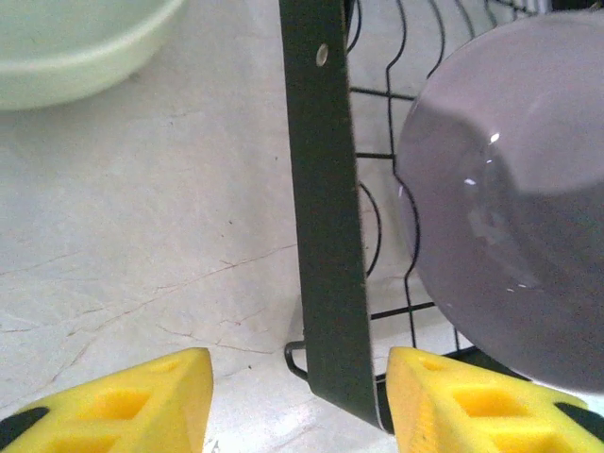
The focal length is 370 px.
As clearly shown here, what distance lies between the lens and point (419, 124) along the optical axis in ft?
0.66

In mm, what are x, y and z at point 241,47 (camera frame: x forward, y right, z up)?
(203, -31, 99)

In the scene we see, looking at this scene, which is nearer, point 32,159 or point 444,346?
point 32,159

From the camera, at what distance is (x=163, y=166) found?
0.18 meters

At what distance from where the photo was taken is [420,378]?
2.85 inches

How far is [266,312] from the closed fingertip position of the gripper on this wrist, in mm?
106

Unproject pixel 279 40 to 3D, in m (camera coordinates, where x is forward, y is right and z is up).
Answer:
(0.215, -0.010, 0.109)

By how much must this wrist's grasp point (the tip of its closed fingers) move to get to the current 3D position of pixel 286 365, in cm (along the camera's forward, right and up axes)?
(10.7, -0.6, -3.9)

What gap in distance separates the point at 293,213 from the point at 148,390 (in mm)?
148

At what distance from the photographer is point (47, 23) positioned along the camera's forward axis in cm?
15.8

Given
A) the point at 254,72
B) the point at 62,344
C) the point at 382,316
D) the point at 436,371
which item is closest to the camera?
the point at 436,371

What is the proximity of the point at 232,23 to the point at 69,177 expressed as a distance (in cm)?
11.9

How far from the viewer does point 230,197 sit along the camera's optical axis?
193 mm

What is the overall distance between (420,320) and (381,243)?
61 mm

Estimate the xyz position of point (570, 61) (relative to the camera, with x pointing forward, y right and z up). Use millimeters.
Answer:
(151, 113, 68)

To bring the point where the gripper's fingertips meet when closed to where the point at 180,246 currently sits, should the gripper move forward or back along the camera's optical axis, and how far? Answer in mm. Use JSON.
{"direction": "forward", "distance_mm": 86}

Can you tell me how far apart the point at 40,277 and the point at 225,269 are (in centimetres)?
7.9

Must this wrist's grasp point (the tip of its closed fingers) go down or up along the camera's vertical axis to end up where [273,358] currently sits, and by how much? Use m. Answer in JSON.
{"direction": "down", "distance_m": 0.034}

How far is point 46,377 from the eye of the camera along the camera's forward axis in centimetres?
14.9

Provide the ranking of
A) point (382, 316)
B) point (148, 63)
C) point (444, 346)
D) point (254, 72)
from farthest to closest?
1. point (444, 346)
2. point (382, 316)
3. point (254, 72)
4. point (148, 63)

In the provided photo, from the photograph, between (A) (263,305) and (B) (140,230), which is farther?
(A) (263,305)

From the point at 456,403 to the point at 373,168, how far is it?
0.626ft

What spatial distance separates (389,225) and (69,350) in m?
0.19

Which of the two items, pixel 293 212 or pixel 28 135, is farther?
pixel 293 212

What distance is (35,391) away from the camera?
5.77 inches

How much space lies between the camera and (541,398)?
0.212ft

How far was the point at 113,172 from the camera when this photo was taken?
0.17 m
